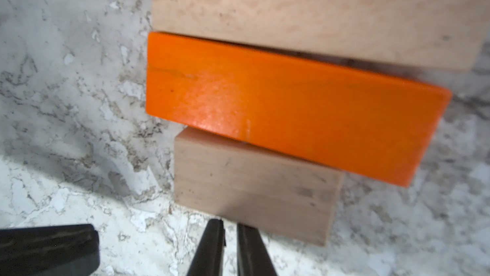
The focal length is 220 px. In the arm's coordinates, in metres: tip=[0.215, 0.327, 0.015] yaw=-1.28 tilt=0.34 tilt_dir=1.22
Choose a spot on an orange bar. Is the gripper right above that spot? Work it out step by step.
Orange bar: pixel (293, 109)
Spot straight below the gripper: (231, 217)
Error right in the picture ~ 0.023 m
Error up in the picture ~ 0.055 m
Picture right, in the arm's axes = (cos(yaw), sin(yaw)) = (cos(-1.28), sin(-1.28)) = (0.287, -0.958)
Picture up, in the arm's axes = (-sin(yaw), cos(yaw)) = (0.958, 0.287)
Move = error right * picture right + error up * picture up = 0.023 * (0.287, -0.958) + 0.055 * (0.958, 0.287) = (0.059, -0.006) m
New position = tip + move = (0.215, 0.327) + (0.059, -0.006) = (0.274, 0.321) m
Length of the move = sqrt(0.059**2 + (-0.006)**2) = 0.059 m
Lined up (within 0.02 m)? 0.059 >= 0.02, so no
